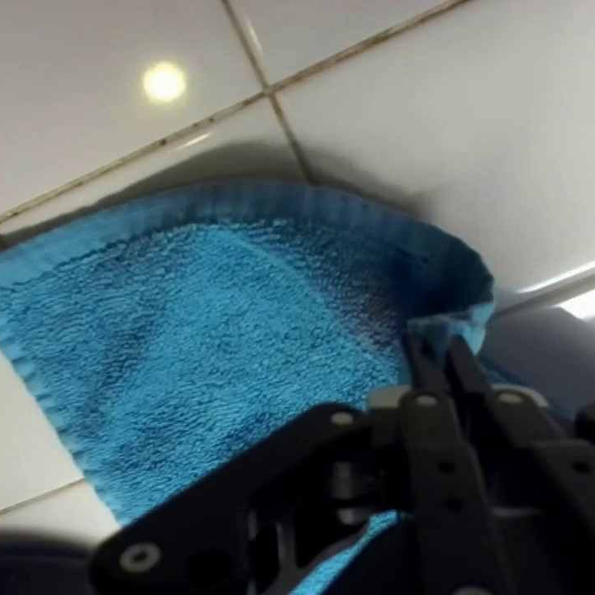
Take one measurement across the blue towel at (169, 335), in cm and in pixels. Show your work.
Actual span: about 15.6 cm
Endpoints: (37, 401), (408, 217)
Span in the image = sqrt((408 - 37)^2 + (401 - 217)^2) = 414 px
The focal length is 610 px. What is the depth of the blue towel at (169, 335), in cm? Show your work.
Depth = focal length * actual span / span in the image = 610 * 15.6 / 414 = 23.0 cm
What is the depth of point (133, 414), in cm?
23.5
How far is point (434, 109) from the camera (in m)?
0.205
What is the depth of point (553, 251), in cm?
22.8
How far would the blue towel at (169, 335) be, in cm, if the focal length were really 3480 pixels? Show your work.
Depth = focal length * actual span / span in the image = 3480 * 15.6 / 414 = 131.1 cm
